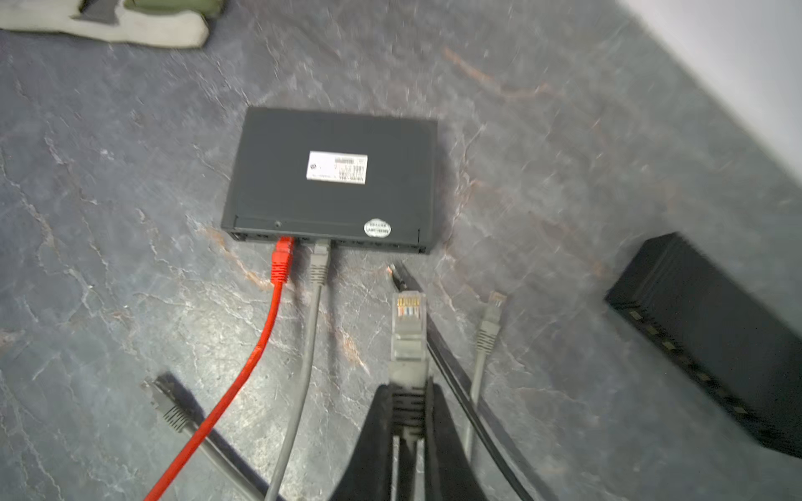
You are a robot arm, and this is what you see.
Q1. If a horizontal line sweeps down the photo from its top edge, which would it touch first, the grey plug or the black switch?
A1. the black switch

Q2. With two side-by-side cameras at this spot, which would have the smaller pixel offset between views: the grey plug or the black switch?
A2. the black switch

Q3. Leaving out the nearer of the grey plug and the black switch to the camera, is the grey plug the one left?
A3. no

